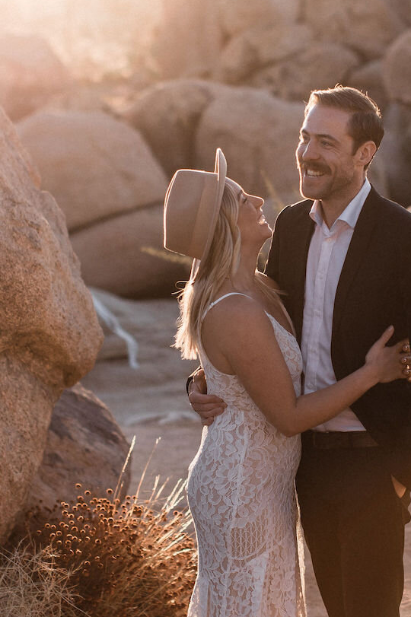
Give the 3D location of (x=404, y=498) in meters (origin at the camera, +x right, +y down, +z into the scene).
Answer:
(0.64, 0.61, 3.71)

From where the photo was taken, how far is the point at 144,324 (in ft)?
43.6

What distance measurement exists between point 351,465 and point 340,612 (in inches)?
20.6

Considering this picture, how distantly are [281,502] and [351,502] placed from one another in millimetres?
242

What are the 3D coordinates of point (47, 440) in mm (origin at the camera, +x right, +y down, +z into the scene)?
(-745, 622, 5535)

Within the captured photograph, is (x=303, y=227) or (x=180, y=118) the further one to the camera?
(x=180, y=118)

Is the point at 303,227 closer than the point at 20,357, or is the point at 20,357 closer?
the point at 303,227

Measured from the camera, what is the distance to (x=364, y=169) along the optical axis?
367 centimetres

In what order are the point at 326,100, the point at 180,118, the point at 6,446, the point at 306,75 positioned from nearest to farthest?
the point at 326,100 < the point at 6,446 < the point at 180,118 < the point at 306,75

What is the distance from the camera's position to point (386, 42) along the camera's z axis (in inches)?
881

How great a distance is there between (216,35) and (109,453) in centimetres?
2092

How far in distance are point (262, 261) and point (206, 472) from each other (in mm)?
5570

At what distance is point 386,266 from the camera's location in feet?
11.4

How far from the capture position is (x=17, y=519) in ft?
16.2

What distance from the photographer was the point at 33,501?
5.15 m

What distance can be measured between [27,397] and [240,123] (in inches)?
470

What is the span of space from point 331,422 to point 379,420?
0.57 ft

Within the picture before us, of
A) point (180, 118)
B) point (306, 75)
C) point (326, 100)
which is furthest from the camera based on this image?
point (306, 75)

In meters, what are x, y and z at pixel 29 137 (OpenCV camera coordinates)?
(-2.32, -2.26, 15.33)

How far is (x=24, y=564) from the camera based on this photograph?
4764 mm

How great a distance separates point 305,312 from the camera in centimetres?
365

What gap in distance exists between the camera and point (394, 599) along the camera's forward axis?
11.8 ft
